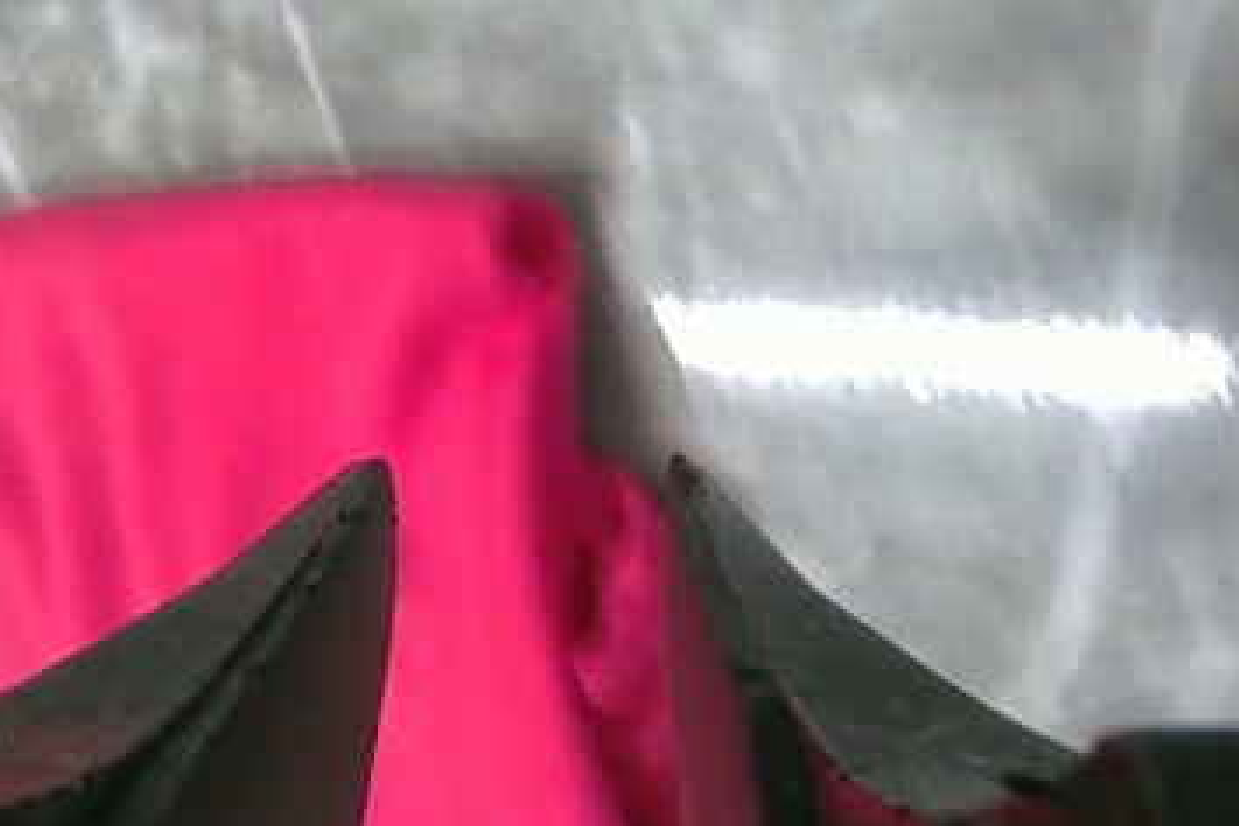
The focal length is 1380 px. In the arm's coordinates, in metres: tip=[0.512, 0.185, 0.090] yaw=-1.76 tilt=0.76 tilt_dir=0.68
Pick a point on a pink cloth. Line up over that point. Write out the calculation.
Pink cloth: at (113, 383)
Spot straight below the gripper: (815, 303)
Gap right in the image ≈ -0.139 m
Gap up in the image ≈ -0.044 m
Image right, in the arm's axes = (cos(yaw), sin(yaw)) = (cos(-1.76), sin(-1.76)) = (-0.188, -0.982)
Image up, in the arm's axes = (-sin(yaw), cos(yaw)) = (0.982, -0.188)
Move = gap right × image right + gap up × image up = -0.139 × (-0.188, -0.982) + (-0.044) × (0.982, -0.188) = (-0.017, 0.145) m
New position = tip + move = (0.512, 0.185) + (-0.017, 0.145) = (0.495, 0.330) m
Length of the move = √((-0.017)² + 0.145²) = 0.146 m
Lined up to begin with (within 0.02 m)? 0.146 ≥ 0.02, so no
